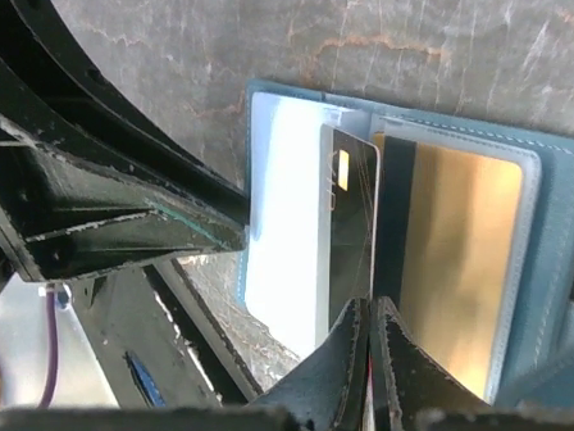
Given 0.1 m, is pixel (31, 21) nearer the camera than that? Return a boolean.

False

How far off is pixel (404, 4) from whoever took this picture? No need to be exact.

18 cm.

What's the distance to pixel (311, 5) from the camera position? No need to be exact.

21 cm.

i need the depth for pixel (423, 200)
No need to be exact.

17 cm.

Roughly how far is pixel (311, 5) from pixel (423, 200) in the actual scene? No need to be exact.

9 cm.

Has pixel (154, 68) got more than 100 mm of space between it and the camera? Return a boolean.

True

